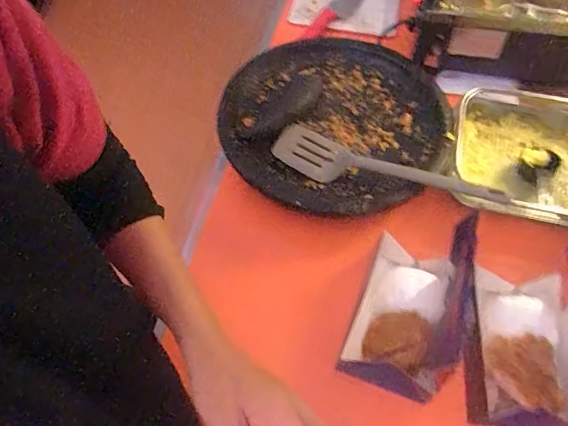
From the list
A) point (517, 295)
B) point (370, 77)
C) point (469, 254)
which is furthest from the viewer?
point (370, 77)

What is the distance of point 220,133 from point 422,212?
309 millimetres

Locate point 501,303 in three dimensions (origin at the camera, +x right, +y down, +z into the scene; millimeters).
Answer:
(258, 107, 522)

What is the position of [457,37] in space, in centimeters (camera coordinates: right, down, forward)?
(28.5, -28.9, 72.3)

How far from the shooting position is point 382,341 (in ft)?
1.673

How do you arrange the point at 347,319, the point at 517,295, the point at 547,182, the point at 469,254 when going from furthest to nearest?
the point at 547,182, the point at 347,319, the point at 517,295, the point at 469,254

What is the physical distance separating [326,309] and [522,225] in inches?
11.21

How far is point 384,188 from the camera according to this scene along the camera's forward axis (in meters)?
0.603

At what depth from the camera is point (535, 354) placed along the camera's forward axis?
0.481 meters

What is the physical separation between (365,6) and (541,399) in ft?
2.635

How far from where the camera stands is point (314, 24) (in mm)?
875

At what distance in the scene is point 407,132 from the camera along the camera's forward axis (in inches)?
26.62

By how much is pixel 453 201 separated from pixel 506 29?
31.9cm

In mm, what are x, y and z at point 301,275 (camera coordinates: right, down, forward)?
(25, 87, 611)

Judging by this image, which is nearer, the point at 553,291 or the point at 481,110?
the point at 553,291

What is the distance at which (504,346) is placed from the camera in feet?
1.623

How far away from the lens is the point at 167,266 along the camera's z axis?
0.364 metres

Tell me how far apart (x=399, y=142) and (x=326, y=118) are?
0.119m

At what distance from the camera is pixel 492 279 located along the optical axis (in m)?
0.539

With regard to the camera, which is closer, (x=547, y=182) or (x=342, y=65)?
(x=547, y=182)

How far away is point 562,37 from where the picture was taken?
677mm

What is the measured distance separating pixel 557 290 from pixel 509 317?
7.6cm
